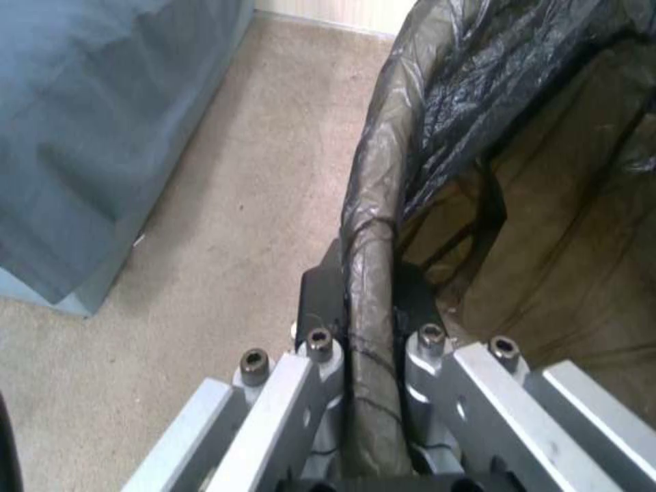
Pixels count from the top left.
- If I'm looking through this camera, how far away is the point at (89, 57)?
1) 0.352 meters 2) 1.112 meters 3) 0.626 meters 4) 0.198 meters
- 1
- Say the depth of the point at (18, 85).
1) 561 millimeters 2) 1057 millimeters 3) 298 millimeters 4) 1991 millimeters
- 3
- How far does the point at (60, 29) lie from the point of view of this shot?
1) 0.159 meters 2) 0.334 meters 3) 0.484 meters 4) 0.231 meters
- 2
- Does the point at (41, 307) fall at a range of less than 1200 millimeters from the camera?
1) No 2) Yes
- 2
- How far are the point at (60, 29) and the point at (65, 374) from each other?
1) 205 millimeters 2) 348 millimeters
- 2
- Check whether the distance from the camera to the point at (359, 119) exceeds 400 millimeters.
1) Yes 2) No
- 1
